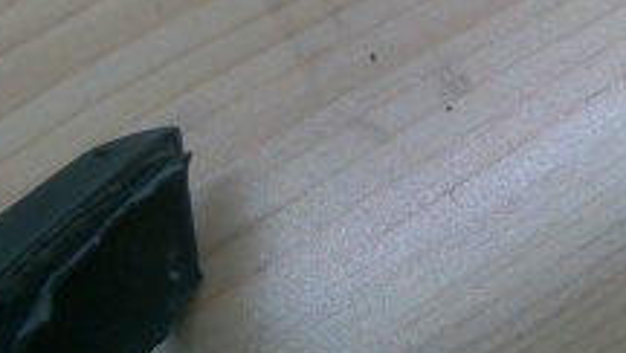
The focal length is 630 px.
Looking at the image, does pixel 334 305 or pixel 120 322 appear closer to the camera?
pixel 120 322

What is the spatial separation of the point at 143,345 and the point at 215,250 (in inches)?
1.01

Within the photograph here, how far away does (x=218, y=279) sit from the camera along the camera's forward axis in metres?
0.104

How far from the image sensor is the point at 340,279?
0.100m

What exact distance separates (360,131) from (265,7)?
1.21 inches

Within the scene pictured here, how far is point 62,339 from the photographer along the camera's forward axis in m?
0.068

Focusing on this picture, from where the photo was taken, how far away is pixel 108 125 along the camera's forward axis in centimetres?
11.5

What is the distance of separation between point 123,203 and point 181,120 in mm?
39

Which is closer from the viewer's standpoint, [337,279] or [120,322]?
[120,322]

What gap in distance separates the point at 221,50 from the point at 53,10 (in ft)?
0.110

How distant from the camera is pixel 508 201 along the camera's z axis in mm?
98

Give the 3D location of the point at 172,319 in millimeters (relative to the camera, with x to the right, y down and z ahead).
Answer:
(-19, 20, 98)

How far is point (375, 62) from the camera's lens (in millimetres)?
109

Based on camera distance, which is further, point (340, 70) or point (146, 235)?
point (340, 70)

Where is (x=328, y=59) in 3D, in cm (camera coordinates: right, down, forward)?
(0.3, -2.1, 11.1)

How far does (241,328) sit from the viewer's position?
0.101m

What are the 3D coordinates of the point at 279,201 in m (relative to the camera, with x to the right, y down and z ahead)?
(-0.005, 0.004, 0.105)

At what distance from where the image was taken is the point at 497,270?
95mm

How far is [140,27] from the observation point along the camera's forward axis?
120mm

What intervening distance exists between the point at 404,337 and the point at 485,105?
40 millimetres

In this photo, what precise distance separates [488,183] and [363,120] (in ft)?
0.077
